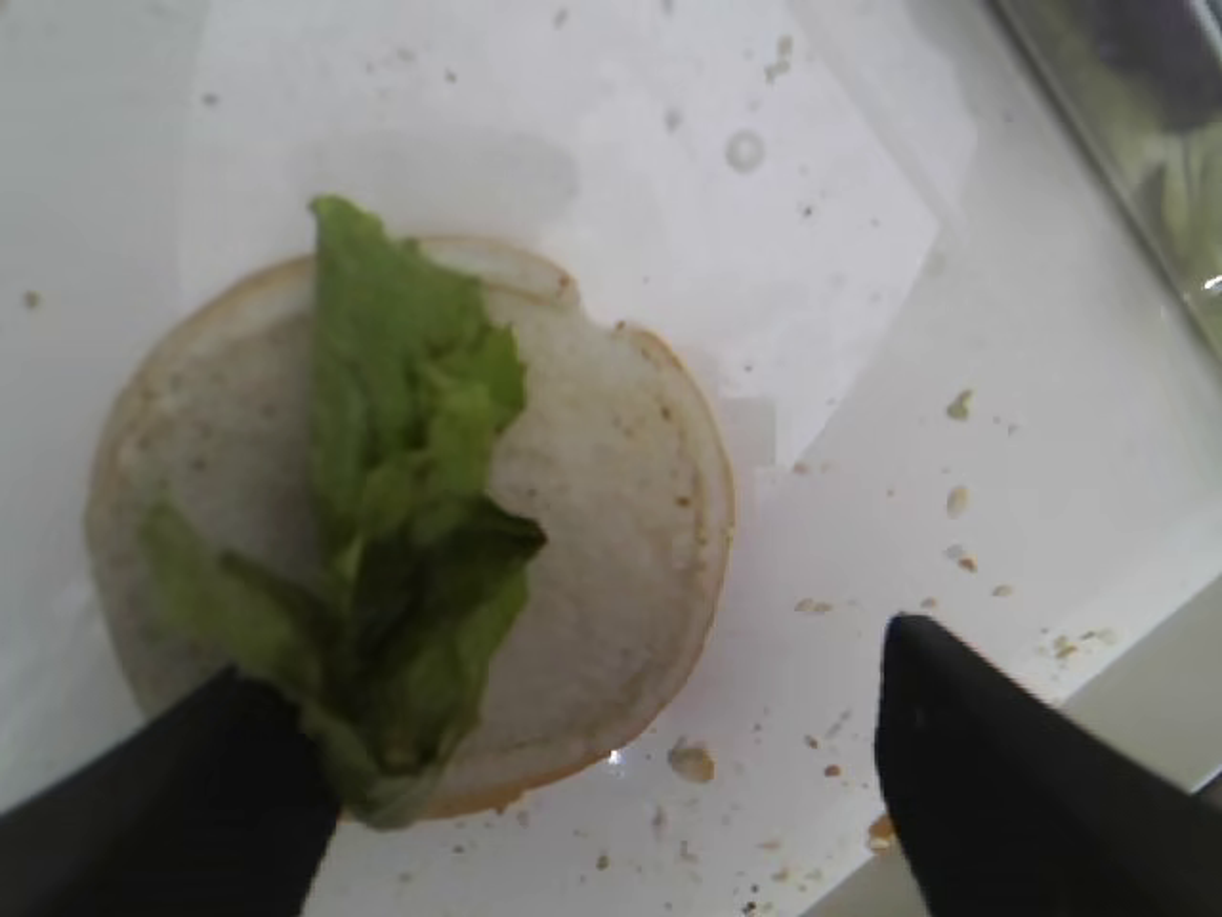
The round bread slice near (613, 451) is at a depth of 0.137 m.
